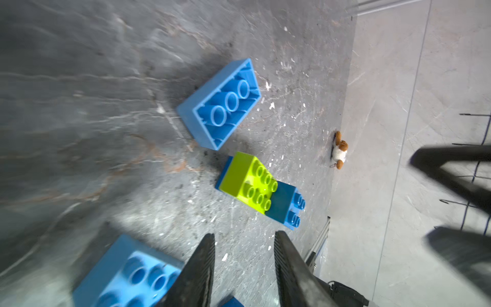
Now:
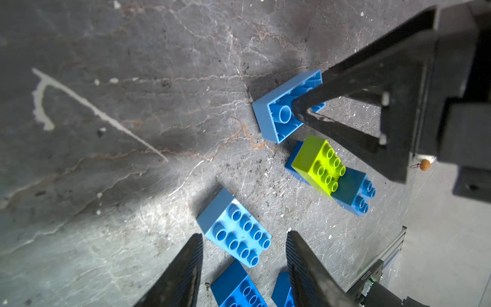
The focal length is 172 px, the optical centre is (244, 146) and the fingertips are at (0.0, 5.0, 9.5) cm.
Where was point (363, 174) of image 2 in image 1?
[293, 188]
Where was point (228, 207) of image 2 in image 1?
[124, 265]
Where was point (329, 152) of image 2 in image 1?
[259, 169]
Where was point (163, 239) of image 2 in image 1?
out of view
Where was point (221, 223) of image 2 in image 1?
[112, 294]
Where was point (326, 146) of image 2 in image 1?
[256, 163]
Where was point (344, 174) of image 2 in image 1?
[276, 190]
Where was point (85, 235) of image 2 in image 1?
out of view
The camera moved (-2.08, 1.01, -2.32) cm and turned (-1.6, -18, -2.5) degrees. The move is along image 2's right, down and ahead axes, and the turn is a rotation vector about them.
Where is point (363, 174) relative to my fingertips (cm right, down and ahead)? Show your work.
Match in image 1: (293, 188)
Lens distortion: small, but non-square pixels can throw off triangulation
Depth by eye ≈ 15.5 cm
Right of the camera = (x - centre x) * depth / focal length = (363 - 244) * 15.5 / 172 = 10.7 cm
Down from the camera = (y - centre y) * depth / focal length = (174 - 146) * 15.5 / 172 = 2.5 cm
Offset = (right, down, depth) - fingertips = (10.7, 2.5, 15.5) - (0.0, 5.0, 9.5) = (10.7, -2.5, 6.0) cm
Between the fingers? no
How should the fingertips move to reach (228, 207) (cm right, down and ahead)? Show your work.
Match in image 1: (124, 265)
Lens distortion: small
Corrected for the turn = (124, 265) rotated by (1.6, 18, 2.5) degrees = (189, 238)
Shift in x = 189 - 228 = -39 px
Pixels from centre = 189 - 244 = -55 px
Depth = (focal length * move right - pixels from centre * move ahead) / shift = (172 * (-2.08) - (-55) * (-2.32)) / (-39) = (-357.76 - 127.6) / (-39) = -485.36 / (-39) = 12.4 cm
Right of the camera ≈ -1.2 cm
Down from the camera ≈ 4.1 cm
Offset = (right, down, depth) - fingertips = (-1.2, 4.1, 12.4) - (0.0, 5.0, 9.5) = (-1.2, -0.9, 2.9) cm
Between the fingers? no
